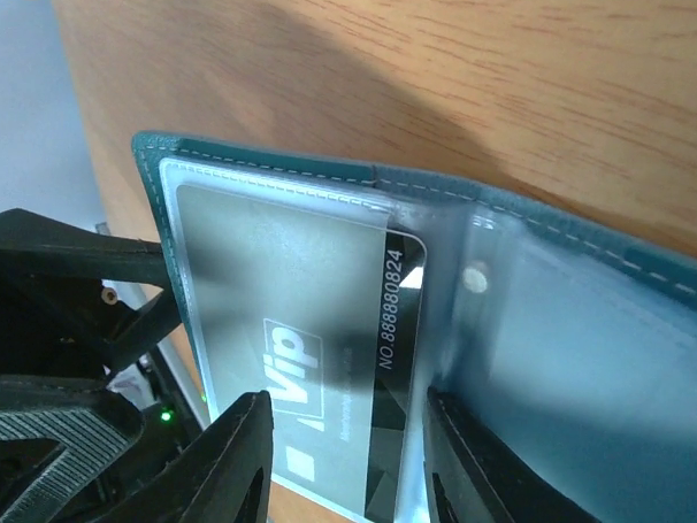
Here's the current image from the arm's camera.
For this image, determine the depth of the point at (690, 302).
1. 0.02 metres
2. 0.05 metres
2. 0.05 metres

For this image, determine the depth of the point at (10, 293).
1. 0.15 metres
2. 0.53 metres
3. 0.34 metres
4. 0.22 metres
1. 0.15 metres

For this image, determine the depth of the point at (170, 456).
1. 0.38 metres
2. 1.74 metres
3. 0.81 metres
1. 0.38 metres

